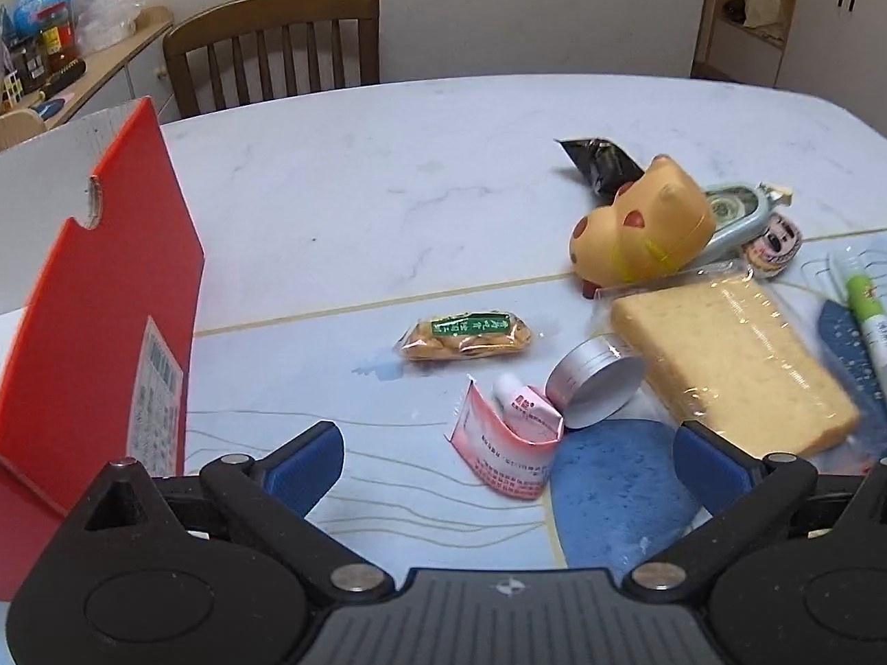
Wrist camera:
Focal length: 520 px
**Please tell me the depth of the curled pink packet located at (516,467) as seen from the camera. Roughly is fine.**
The camera sees the curled pink packet located at (516,467) at a depth of 17 cm.

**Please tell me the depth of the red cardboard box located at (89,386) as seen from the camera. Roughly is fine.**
The camera sees the red cardboard box located at (89,386) at a depth of 12 cm.

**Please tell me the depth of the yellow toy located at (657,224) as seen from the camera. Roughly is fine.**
The camera sees the yellow toy located at (657,224) at a depth of 22 cm.

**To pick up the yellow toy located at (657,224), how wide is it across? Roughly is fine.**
A grasp on the yellow toy located at (657,224) requires a jaw opening of about 4 cm.

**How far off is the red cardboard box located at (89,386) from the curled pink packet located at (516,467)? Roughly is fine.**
The red cardboard box located at (89,386) lies at a distance from the curled pink packet located at (516,467) of about 15 cm.

